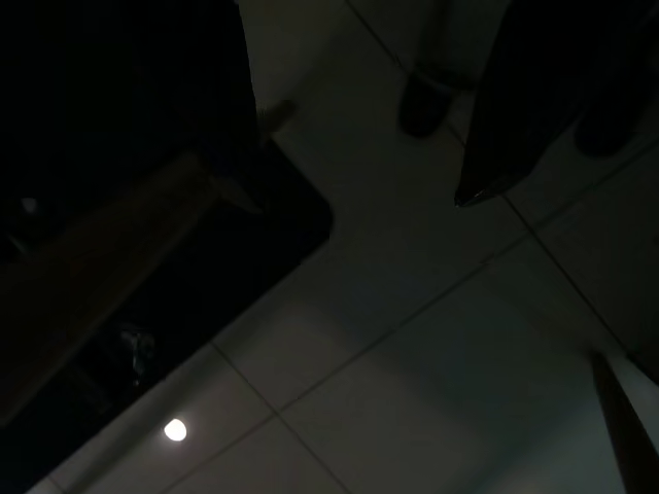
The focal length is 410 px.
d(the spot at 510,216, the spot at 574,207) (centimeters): 9.5
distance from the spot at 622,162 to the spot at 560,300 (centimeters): 23.3
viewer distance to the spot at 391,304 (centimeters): 74.4
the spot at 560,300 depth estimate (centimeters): 68.4
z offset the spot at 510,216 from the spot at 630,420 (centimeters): 15.5
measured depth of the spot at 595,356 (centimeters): 69.7
